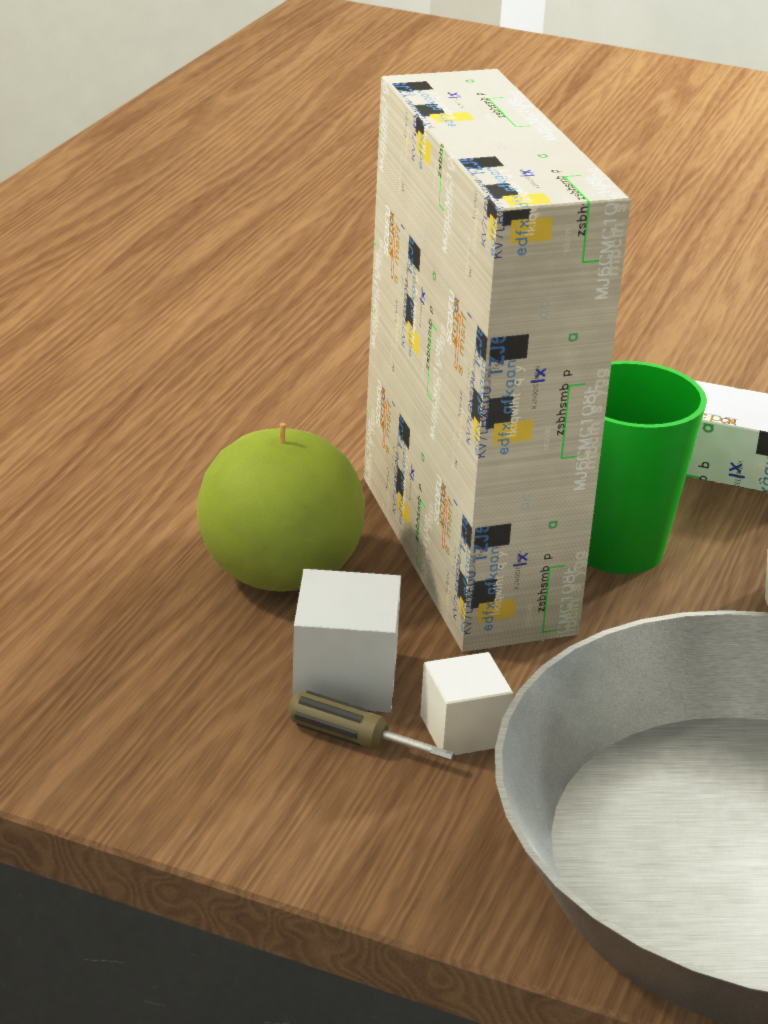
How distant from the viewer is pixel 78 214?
1.33m

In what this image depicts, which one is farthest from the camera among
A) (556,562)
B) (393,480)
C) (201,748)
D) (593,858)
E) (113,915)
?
(113,915)

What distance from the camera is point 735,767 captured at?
33.31 inches

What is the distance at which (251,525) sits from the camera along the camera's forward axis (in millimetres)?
908

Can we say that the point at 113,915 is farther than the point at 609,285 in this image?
Yes

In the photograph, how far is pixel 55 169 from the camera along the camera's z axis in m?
1.40

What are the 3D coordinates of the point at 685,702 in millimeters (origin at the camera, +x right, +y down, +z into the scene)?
(138, 87, 873)

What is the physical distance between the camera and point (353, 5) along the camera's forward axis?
1760 mm

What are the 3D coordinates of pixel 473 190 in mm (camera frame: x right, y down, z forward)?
(38, -138, 820)

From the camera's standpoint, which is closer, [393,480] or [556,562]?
[556,562]

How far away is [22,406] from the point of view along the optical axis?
110.1 centimetres

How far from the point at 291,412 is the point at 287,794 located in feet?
1.10

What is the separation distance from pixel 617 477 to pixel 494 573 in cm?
9.2

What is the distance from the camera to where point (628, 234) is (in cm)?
134.5

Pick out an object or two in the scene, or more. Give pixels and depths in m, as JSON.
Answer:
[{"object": "block", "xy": [464, 702], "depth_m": 0.835}]

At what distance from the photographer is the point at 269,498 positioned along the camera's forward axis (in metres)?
0.91

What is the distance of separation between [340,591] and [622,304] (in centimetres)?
44.8

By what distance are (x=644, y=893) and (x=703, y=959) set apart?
4.1 cm
